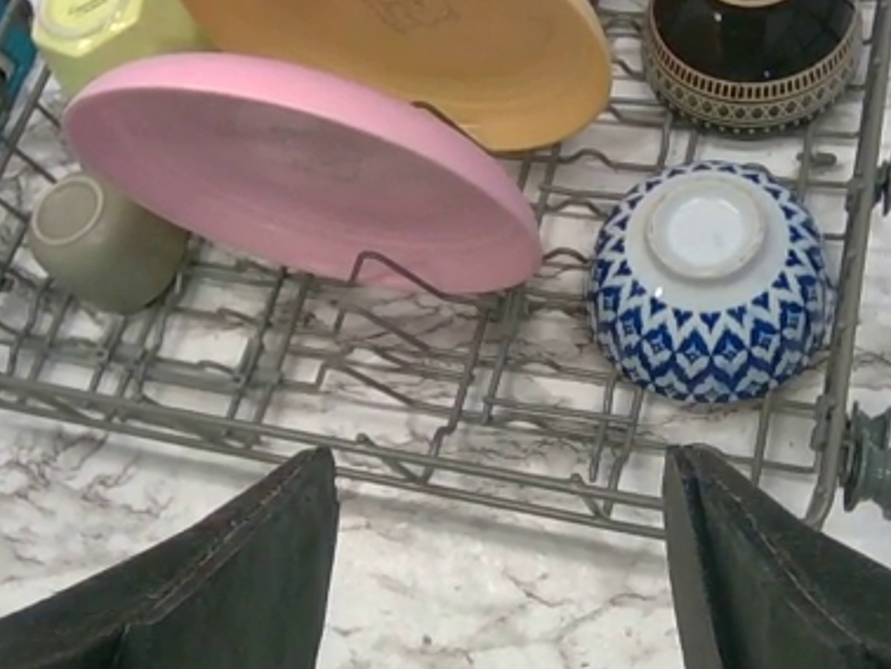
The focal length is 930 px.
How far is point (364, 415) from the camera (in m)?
0.461
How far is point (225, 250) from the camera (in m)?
0.513
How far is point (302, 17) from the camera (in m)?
0.446
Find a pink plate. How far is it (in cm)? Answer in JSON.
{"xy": [284, 161], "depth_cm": 39.1}
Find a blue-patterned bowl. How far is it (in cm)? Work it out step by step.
Location: (713, 295)
Endpoints: (678, 168), (736, 401)
Span in the image = sqrt((736 - 678)^2 + (401 - 168)^2) = 240 px
True span: about 10.7 cm
Depth = focal length * true span / span in the image = 930 * 10.7 / 240 = 41.5 cm
